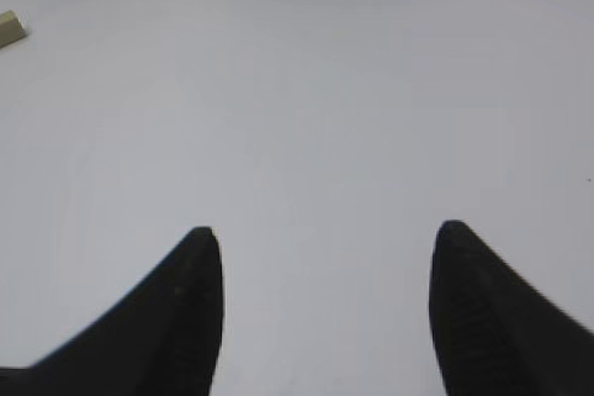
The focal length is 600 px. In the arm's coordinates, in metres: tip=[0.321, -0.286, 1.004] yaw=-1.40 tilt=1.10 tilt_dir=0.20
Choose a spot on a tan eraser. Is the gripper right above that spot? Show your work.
Tan eraser: pixel (0, 31)
Spot straight below the gripper: below the image
Gap right in the image ≈ -0.258 m
Gap up in the image ≈ 0.310 m
Image right, in the arm's axes = (cos(yaw), sin(yaw)) = (cos(-1.40), sin(-1.40)) = (0.170, -0.985)
Image up, in the arm's axes = (-sin(yaw), cos(yaw)) = (0.985, 0.170)
Move = gap right · image right + gap up · image up = -0.258 · (0.170, -0.985) + 0.310 · (0.985, 0.170) = (0.261, 0.307) m
Goal = tip + move = (0.321, -0.286) + (0.261, 0.307) = (0.582, 0.021) m
Length of the move = √(0.261² + 0.307²) = 0.403 m
Lined up (within 0.02 m)? 0.403 ≥ 0.02, so no
